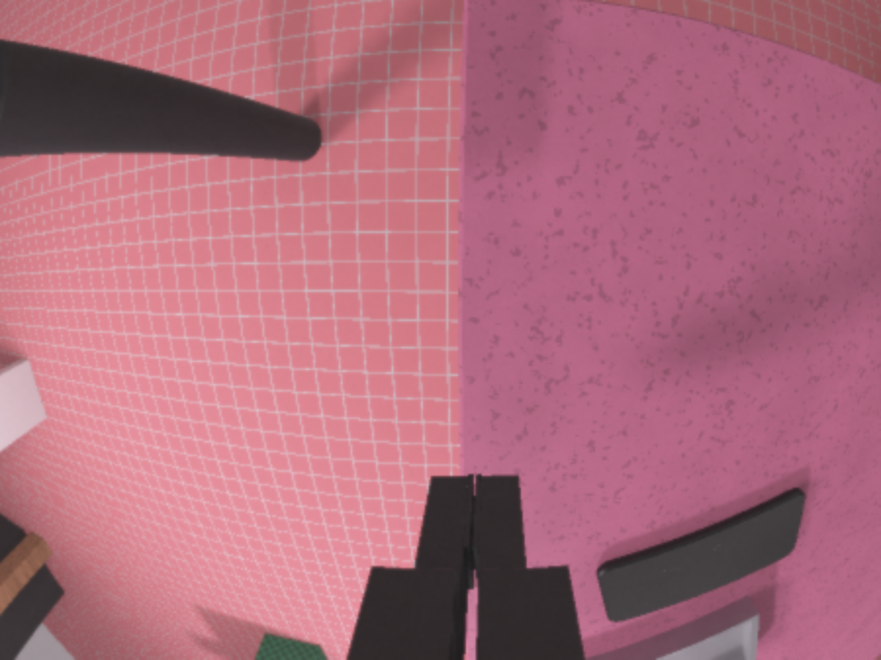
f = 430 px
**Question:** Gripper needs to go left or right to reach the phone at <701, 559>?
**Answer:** Right, I think.

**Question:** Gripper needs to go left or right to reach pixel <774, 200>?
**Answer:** Right, I think.

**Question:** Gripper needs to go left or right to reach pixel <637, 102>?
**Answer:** Right, I think.

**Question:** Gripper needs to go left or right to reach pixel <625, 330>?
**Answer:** Right, I think.

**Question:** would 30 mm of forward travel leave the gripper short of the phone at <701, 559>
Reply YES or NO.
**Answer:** YES.

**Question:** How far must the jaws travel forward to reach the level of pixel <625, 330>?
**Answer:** 0.055 m or so.

